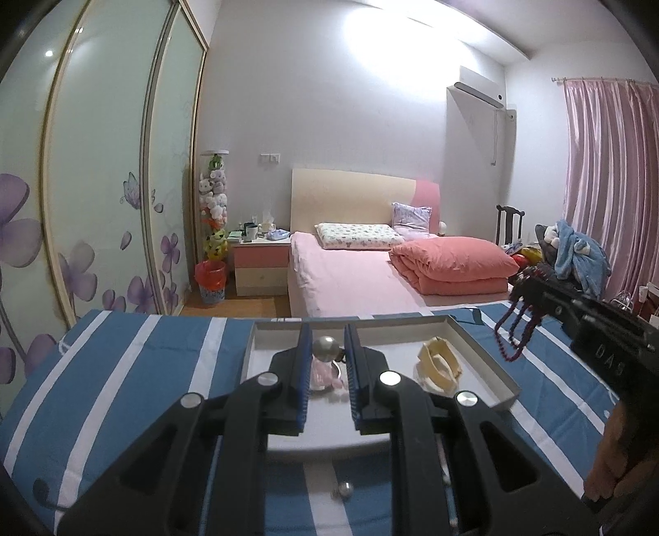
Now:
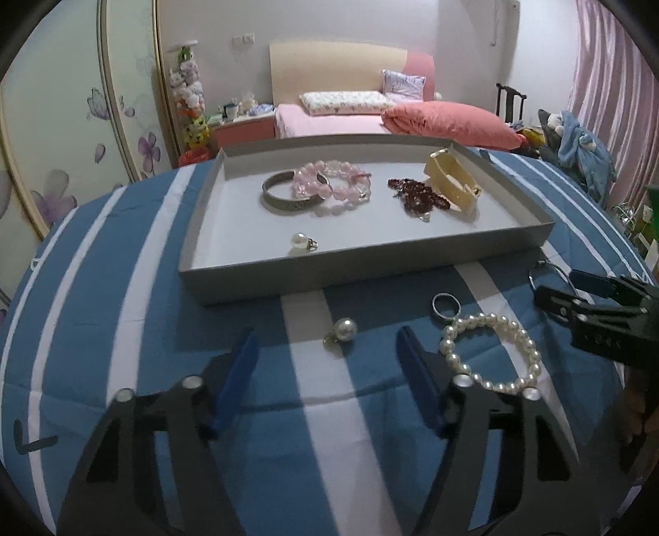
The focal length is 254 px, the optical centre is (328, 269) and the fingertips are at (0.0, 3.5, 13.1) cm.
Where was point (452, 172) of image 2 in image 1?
[442, 353]
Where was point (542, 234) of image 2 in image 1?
[510, 402]
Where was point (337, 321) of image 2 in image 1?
[340, 483]
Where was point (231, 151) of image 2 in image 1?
[260, 324]
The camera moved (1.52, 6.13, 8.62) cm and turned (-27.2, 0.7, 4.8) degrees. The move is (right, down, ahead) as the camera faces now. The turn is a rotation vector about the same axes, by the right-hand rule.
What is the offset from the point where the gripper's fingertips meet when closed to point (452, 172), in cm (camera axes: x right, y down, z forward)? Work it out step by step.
Same point in image 1: (442, 353)
Lens distortion: too large to triangulate
Estimated depth ≈ 26.6 cm
Right of the camera ≈ 15.1 cm
Down from the camera ≈ -11.7 cm
From the fingertips = (right, down, depth) - fingertips = (15.1, -11.7, 26.6) - (0.0, 3.5, 13.1) = (15.1, -15.2, 13.5) cm
If I closed now, would that point be between the fingertips? no
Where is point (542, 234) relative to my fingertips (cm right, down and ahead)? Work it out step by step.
Same point in image 1: (510, 402)
Lens distortion: too large to triangulate
Estimated depth ≈ 18.0 cm
Right of the camera ≈ 20.8 cm
Down from the camera ≈ -3.3 cm
From the fingertips = (right, down, depth) - fingertips = (20.8, -3.3, 18.0) - (0.0, 3.5, 13.1) = (20.8, -6.8, 4.9) cm
If I closed now, would that point be between the fingertips? no
